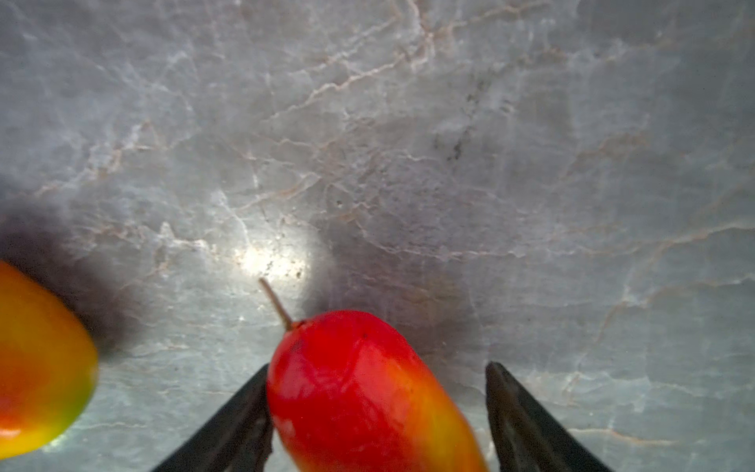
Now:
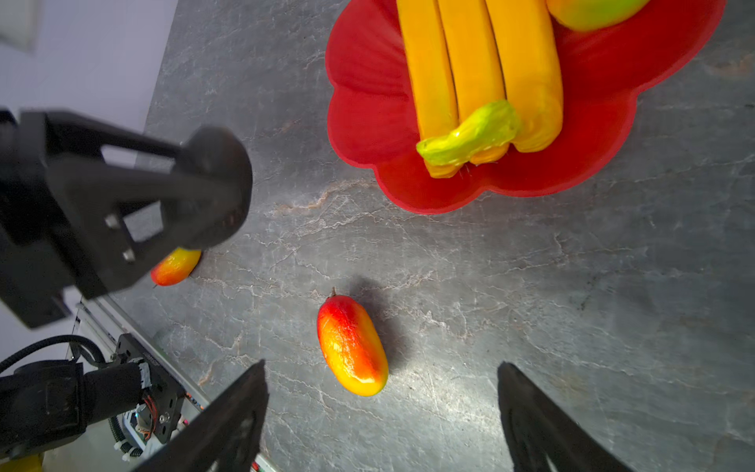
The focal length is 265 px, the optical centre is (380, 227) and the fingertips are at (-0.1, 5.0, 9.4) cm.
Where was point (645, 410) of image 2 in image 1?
[533, 300]
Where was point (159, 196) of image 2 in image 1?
out of view
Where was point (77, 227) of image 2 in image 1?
out of view
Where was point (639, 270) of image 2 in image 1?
[560, 52]
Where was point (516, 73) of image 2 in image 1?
out of view
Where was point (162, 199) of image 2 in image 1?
out of view
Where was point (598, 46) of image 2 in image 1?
out of view
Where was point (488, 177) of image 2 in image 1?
out of view
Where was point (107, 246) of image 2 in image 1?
out of view
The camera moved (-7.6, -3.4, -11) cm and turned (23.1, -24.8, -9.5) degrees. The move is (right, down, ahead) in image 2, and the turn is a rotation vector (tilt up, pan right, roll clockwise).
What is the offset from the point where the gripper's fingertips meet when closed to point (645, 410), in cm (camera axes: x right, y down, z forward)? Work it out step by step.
Match in image 1: (533, 300)
Lens distortion: small
Corrected for the turn = (533, 300) rotated by (-23.1, 24.8, 9.5) degrees = (833, 614)
Parallax in y = 614 - 410 = 204 px
Pixels from centre = 614 - 227 = 387 px
Depth = (focal length * move down - pixels from centre * move ahead) / parallax = (265 * (-3.4) - 387 * (-11)) / 204 = (-901 - (-4257)) / 204 = 3356 / 204 = 16.5 cm
Right of the camera: about 16.5 cm
Down from the camera: about 10.7 cm
Offset = (right, down, depth) - fingertips = (16.5, 10.7, 16.5) - (-0.1, 5.0, 9.4) = (16.6, 5.7, 7.1) cm
Would the fingertips close on that exact spot? no
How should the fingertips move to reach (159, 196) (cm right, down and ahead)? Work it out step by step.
Match in image 1: out of view, so can't triangulate
Estimated depth: about 13.9 cm
Right of the camera: about -11.7 cm
Down from the camera: about -1.5 cm
Offset = (right, down, depth) - fingertips = (-11.7, -1.5, 13.9) - (-0.1, 5.0, 9.4) = (-11.6, -6.5, 4.5) cm
Would the fingertips close on that exact spot? no
